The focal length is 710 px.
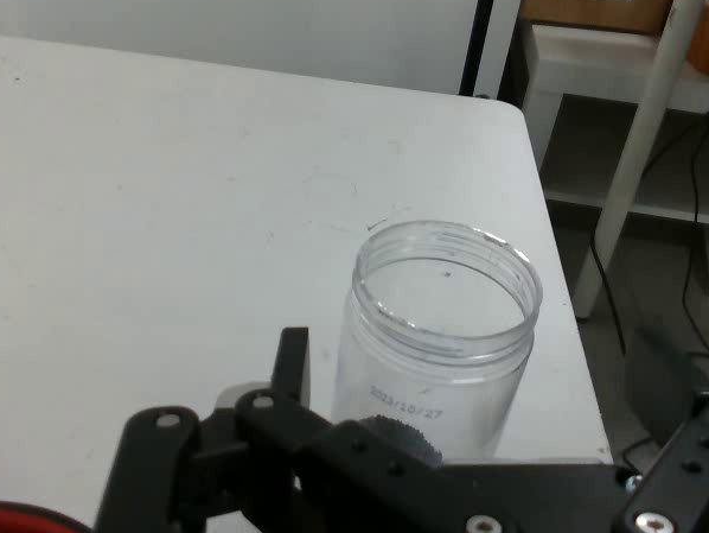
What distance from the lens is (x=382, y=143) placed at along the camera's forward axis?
67.1cm

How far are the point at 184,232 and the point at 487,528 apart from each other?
46.1cm

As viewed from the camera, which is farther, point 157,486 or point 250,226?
point 250,226

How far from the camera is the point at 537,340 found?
478 mm

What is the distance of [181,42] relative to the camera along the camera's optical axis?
45.69 inches

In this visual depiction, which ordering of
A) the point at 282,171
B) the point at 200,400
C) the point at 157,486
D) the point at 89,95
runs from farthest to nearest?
the point at 89,95 → the point at 282,171 → the point at 200,400 → the point at 157,486

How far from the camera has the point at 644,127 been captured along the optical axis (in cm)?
109.7

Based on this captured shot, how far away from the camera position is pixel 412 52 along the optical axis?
3.782 feet

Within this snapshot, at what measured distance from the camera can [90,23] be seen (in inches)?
45.32

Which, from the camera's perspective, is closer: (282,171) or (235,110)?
(282,171)

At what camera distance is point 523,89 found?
127.1 centimetres

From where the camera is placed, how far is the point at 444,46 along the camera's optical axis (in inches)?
45.09

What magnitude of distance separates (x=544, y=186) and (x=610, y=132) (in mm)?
302

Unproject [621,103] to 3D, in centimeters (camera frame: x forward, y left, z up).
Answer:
(159.6, -58.9, 35.9)

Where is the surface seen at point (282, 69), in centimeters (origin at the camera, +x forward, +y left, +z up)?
(117.8, 11.7, 32.3)

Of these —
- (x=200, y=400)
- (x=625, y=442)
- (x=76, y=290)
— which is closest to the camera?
(x=200, y=400)

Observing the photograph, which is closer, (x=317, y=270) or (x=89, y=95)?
(x=317, y=270)

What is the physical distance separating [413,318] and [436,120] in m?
0.485

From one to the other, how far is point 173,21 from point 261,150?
61.2cm

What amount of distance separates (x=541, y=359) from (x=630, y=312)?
0.970 metres

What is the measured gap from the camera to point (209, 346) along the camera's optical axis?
0.443 meters

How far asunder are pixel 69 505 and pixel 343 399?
0.585ft

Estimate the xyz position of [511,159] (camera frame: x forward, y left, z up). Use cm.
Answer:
(67.4, -14.7, 10.0)
